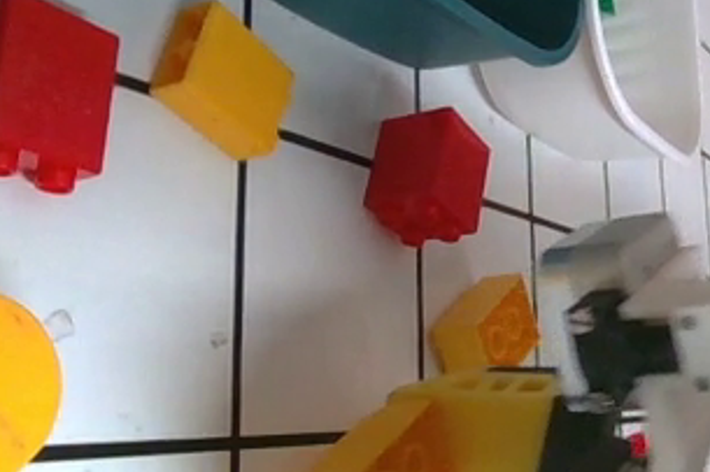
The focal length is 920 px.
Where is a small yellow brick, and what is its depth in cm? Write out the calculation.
Position in the image: (222, 77)
Edges: (166, 33), (280, 125)
Span in pixels = sqrt((280 - 166)^2 + (125 - 33)^2) = 146 px
Actual span: about 4.3 cm
Depth = focal length * actual span / span in pixels = 920 * 4.3 / 146 = 27.1 cm
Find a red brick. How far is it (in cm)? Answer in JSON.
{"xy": [33, 89], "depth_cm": 21.5}
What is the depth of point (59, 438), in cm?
22.5
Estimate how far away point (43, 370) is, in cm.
18.9
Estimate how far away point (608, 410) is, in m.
0.210
